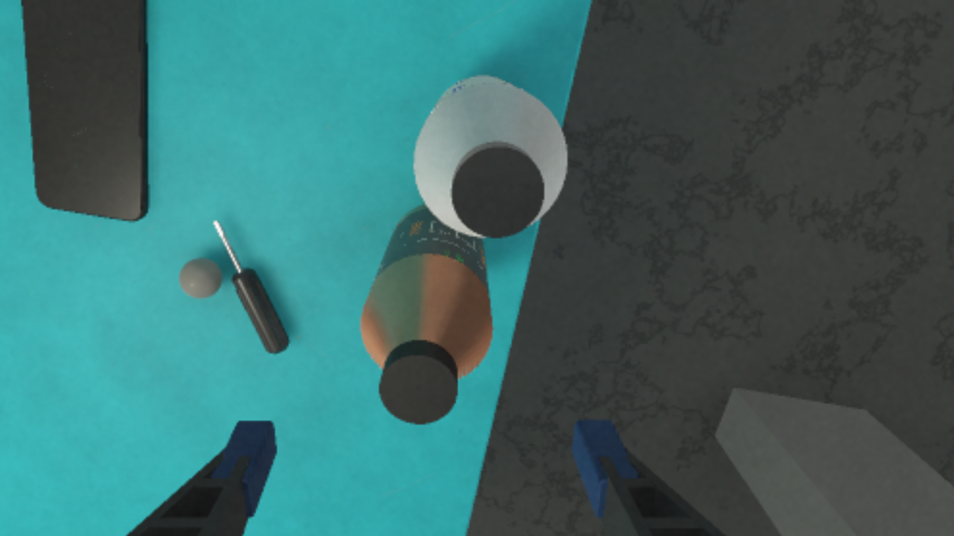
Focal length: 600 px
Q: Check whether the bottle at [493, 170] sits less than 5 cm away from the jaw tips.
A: No.
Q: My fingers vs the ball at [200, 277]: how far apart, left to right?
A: The horizontal offset in the image from the tool tip to the ball at [200, 277] is 14.5 cm to the left.
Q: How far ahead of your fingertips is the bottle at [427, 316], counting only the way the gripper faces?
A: The gripper's remaining advance to be level with the bottle at [427, 316] is 9.9 cm.
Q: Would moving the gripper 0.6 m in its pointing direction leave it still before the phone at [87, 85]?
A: No.
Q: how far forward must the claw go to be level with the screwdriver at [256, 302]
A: Moving straight along its axis, the tool tip reaches the level of the screwdriver at [256, 302] after 24.0 cm.
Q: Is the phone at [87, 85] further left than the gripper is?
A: Yes.
